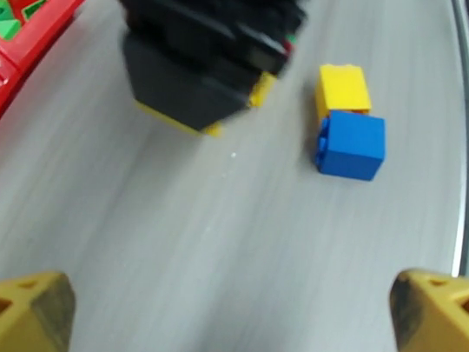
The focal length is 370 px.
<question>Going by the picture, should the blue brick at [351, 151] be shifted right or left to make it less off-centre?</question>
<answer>left</answer>
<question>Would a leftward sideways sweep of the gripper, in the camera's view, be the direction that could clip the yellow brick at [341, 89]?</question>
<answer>no</answer>
